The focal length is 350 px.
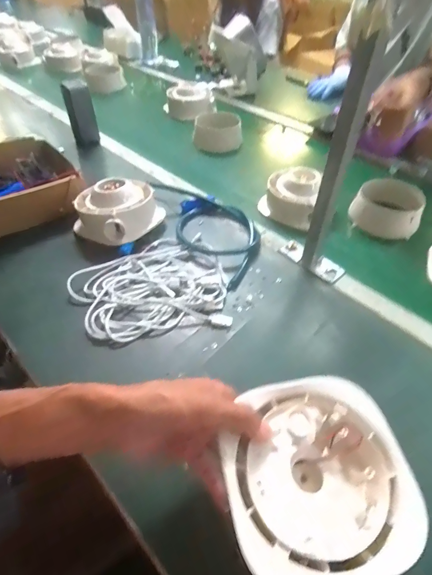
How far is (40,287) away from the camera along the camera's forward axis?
0.550m

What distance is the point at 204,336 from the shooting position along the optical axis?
1.545ft

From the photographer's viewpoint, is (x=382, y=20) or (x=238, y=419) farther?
(x=382, y=20)

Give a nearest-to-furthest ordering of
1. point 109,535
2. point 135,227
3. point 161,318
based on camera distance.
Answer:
point 161,318
point 135,227
point 109,535

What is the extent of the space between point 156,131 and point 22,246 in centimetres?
63.8

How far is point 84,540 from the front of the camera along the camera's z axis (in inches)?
32.90

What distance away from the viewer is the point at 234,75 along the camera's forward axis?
113.5cm

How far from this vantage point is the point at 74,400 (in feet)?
0.930

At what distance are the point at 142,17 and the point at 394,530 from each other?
1624 millimetres

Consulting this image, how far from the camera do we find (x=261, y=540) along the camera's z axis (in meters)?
0.242

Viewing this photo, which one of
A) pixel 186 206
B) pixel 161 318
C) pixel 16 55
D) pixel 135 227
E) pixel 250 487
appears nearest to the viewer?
pixel 250 487

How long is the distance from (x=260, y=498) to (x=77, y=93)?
0.861 metres

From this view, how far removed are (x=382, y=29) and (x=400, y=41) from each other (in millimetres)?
891

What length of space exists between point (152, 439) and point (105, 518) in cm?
74.5

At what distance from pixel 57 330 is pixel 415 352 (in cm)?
49.1

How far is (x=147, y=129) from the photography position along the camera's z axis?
3.544 ft

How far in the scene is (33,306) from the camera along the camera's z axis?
0.534 m

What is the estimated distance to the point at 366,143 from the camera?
807mm

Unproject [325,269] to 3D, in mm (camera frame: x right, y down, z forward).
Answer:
(175, -29, 562)

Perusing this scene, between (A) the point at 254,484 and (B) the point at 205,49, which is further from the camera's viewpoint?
(B) the point at 205,49

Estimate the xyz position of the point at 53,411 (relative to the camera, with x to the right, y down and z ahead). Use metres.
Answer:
(-0.131, 0.101, 0.283)

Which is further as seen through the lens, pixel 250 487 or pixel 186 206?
pixel 186 206

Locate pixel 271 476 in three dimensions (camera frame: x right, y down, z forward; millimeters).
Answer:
(42, 144, 267)
